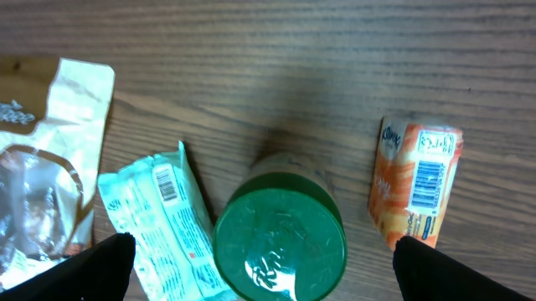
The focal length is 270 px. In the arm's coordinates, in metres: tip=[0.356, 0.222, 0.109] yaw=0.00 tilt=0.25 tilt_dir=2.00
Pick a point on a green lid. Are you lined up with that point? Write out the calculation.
Green lid: pixel (280, 241)
Where the gripper would land: (272, 215)
Gap right in the image ≈ 0.003 m
Gap up in the image ≈ -0.012 m
Image right, in the arm's axes = (cos(yaw), sin(yaw)) = (cos(0.00), sin(0.00)) = (1.000, 0.000)
Image up, in the arm's axes = (-sin(yaw), cos(yaw)) = (0.000, 1.000)
Move = gap right × image right + gap up × image up = 0.003 × (1.000, 0.000) + (-0.012) × (0.000, 1.000) = (0.003, -0.012) m
Goal = tip + move = (0.356, 0.222) + (0.003, -0.012) = (0.359, 0.210) m
Length of the move = √(0.003² + (-0.012)²) = 0.012 m
Lined up (within 0.02 m)? 0.012 < 0.02, so yes
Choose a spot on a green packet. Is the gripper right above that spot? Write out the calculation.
Green packet: pixel (149, 193)
Where the gripper would land: (272, 215)
Gap right in the image ≈ -0.101 m
Gap up in the image ≈ -0.022 m, ignoring height (the point only appears above the landing spot because of the viewpoint)
Image right, in the arm's axes = (cos(yaw), sin(yaw)) = (cos(0.00), sin(0.00)) = (1.000, 0.000)
Image up, in the arm's axes = (-sin(yaw), cos(yaw)) = (0.000, 1.000)
Move = gap right × image right + gap up × image up = -0.101 × (1.000, 0.000) + (-0.022) × (0.000, 1.000) = (-0.101, -0.022) m
Goal = tip + move = (0.356, 0.222) + (-0.101, -0.022) = (0.255, 0.200) m
Length of the move = √((-0.101)² + (-0.022)²) = 0.103 m
Lined up (within 0.02 m)? 0.103 ≥ 0.02, so no
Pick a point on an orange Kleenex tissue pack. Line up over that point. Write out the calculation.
Orange Kleenex tissue pack: pixel (421, 143)
Where the gripper would land: (272, 215)
Gap right in the image ≈ 0.075 m
Gap up in the image ≈ 0.028 m
Image right, in the arm's axes = (cos(yaw), sin(yaw)) = (cos(0.00), sin(0.00)) = (1.000, 0.000)
Image up, in the arm's axes = (-sin(yaw), cos(yaw)) = (0.000, 1.000)
Move = gap right × image right + gap up × image up = 0.075 × (1.000, 0.000) + 0.028 × (0.000, 1.000) = (0.075, 0.028) m
Goal = tip + move = (0.356, 0.222) + (0.075, 0.028) = (0.431, 0.250) m
Length of the move = √(0.075² + 0.028²) = 0.080 m
Lined up already (within 0.02 m)? 0.080 ≥ 0.02, so no
